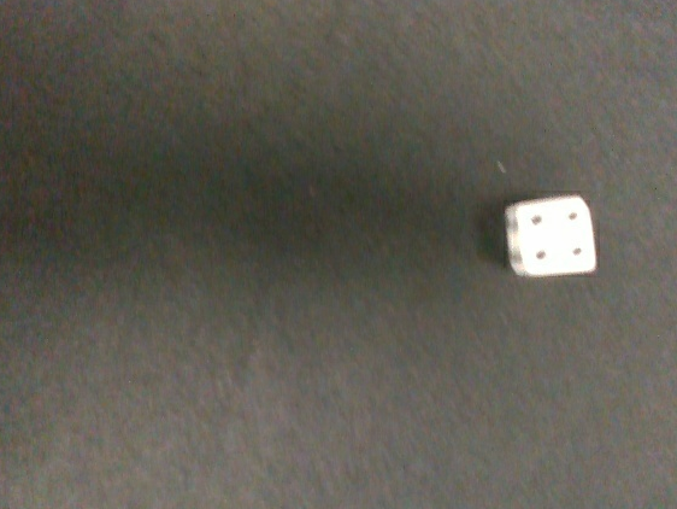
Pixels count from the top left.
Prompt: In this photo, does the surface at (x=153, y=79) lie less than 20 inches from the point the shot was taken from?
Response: yep

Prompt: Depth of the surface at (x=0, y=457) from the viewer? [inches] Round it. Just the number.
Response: 8

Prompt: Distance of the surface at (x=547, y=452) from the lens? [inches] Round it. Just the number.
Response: 7

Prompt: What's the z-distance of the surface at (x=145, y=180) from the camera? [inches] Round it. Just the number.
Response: 8

